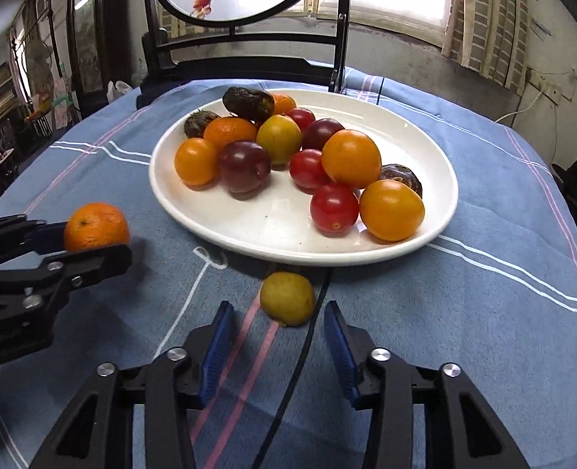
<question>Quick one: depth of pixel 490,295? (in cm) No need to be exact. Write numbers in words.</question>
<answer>thirteen centimetres</answer>
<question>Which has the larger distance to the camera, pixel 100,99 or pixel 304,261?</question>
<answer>pixel 100,99</answer>
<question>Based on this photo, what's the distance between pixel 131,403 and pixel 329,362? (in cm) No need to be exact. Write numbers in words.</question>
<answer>nine centimetres</answer>
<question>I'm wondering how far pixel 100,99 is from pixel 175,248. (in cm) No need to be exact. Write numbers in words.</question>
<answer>one hundred sixty-five centimetres</answer>
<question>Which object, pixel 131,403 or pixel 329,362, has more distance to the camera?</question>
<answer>pixel 329,362</answer>
